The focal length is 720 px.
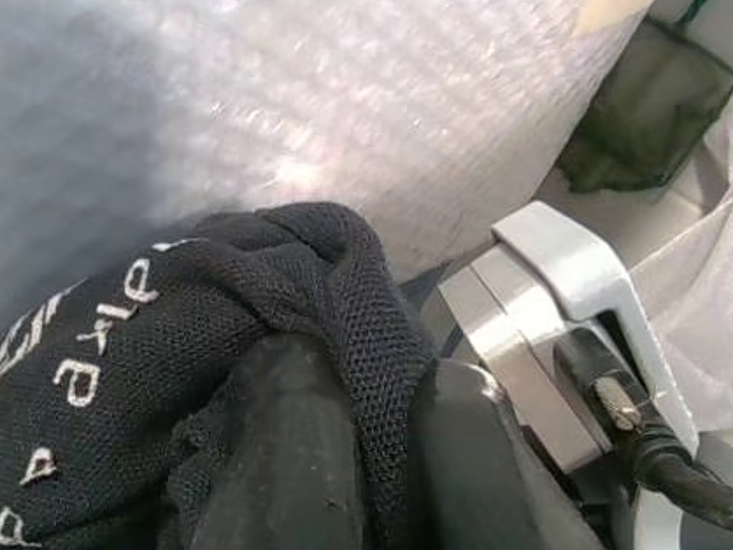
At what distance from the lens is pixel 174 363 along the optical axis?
0.086 meters

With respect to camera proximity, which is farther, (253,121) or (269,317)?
(253,121)

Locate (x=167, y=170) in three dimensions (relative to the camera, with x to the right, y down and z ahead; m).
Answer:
(-0.038, -0.020, 0.132)

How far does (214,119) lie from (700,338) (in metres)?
0.325

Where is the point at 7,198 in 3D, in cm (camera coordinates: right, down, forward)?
(-5.9, -1.3, 11.2)

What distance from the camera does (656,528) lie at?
0.147 meters

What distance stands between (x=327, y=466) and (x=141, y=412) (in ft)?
0.120

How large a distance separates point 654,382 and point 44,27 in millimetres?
114

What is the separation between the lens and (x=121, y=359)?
0.086 m

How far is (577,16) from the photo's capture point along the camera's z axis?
8.55 inches

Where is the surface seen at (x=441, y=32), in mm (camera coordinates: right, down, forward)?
(17, -55, 166)

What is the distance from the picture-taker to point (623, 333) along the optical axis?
124 millimetres

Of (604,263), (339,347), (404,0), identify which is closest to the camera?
(339,347)

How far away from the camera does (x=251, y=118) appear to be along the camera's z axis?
13.9cm

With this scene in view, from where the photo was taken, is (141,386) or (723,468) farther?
(723,468)

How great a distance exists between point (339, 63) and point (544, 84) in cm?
10.4

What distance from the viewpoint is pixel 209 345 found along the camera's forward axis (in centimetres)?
8.6

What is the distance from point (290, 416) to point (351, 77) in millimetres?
103

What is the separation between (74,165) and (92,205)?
0.033 feet

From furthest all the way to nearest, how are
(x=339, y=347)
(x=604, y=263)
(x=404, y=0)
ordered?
(x=404, y=0), (x=604, y=263), (x=339, y=347)

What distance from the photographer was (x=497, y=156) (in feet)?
0.792

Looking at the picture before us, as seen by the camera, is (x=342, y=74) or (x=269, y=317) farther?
(x=342, y=74)

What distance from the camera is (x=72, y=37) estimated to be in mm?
103
